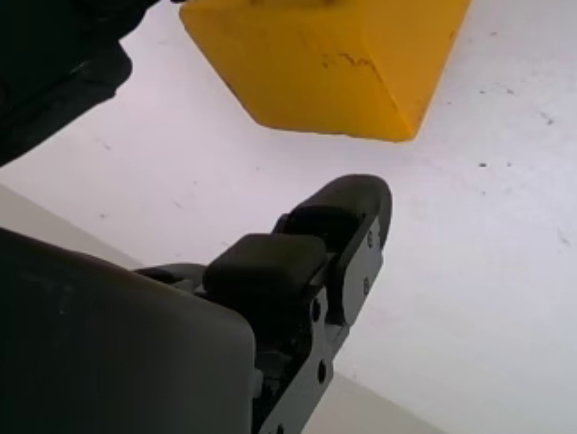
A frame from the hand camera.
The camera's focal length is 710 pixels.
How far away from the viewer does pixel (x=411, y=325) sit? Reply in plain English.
The estimated depth of pixel (x=411, y=325) from the camera is 479 mm.
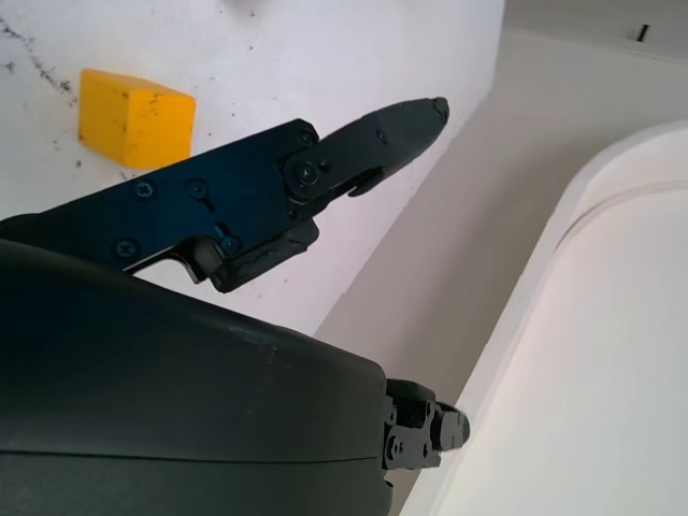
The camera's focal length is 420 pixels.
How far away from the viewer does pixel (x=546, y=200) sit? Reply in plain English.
The estimated depth of pixel (x=546, y=200) from the camera is 1123 mm.
